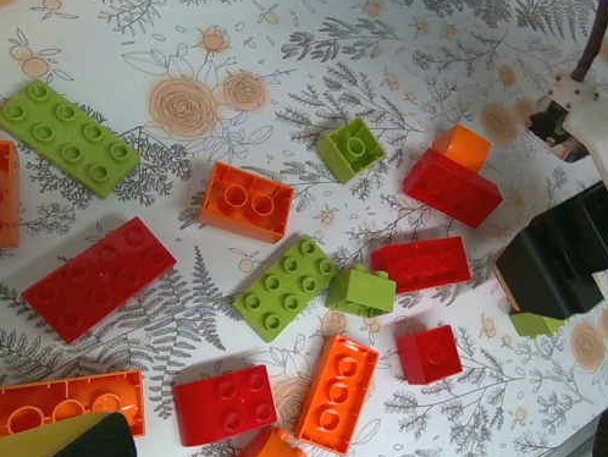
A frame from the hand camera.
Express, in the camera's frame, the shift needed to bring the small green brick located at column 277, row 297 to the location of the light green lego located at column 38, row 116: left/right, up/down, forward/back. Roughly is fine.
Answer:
Left by 5 in, up by 4 in, back by 1 in.
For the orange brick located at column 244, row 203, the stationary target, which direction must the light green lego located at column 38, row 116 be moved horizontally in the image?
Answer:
Right.
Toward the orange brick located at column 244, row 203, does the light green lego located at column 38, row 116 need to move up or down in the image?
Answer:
Down.
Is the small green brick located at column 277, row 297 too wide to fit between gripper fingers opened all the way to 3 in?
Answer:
Nope.
